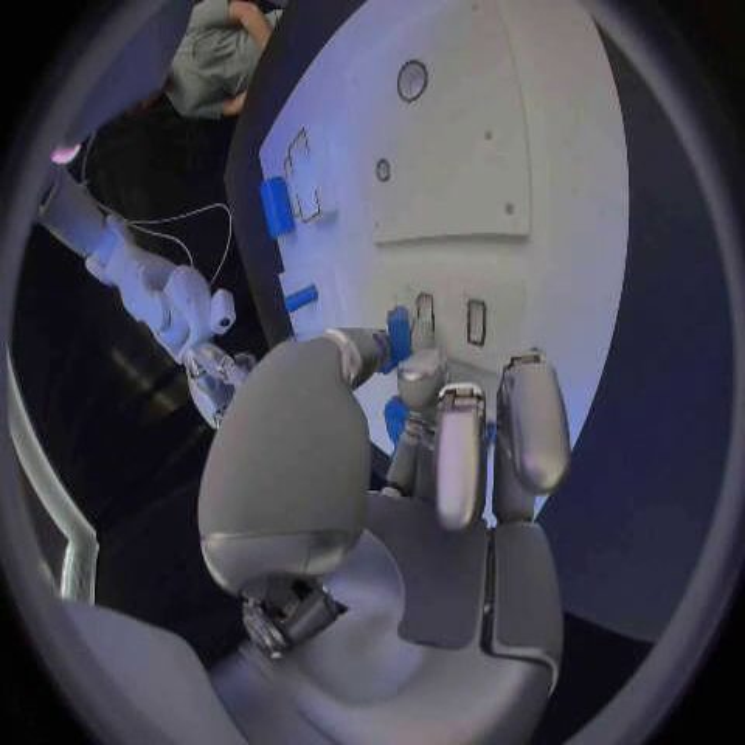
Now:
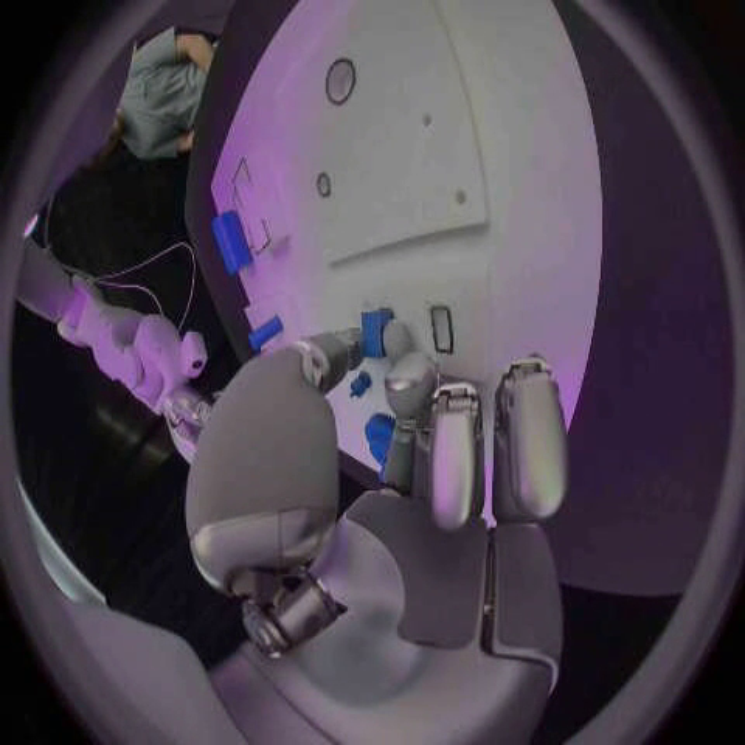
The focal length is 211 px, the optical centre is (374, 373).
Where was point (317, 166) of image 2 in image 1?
[379, 152]
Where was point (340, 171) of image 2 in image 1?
[401, 161]
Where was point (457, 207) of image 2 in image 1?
[504, 217]
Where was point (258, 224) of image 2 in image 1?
[309, 194]
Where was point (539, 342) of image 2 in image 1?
[557, 350]
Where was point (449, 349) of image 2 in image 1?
[479, 342]
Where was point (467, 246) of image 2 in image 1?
[509, 252]
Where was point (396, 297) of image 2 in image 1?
[437, 285]
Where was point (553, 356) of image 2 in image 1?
[572, 366]
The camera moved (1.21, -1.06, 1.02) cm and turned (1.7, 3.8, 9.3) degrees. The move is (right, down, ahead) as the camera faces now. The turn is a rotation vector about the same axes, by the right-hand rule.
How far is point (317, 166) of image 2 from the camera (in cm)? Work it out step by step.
Same point in image 1: (379, 152)
Lens distortion: too large to triangulate
Depth: about 10.7 cm
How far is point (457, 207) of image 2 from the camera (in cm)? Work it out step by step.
Same point in image 1: (504, 217)
Lens distortion: too large to triangulate
Depth: about 7.7 cm
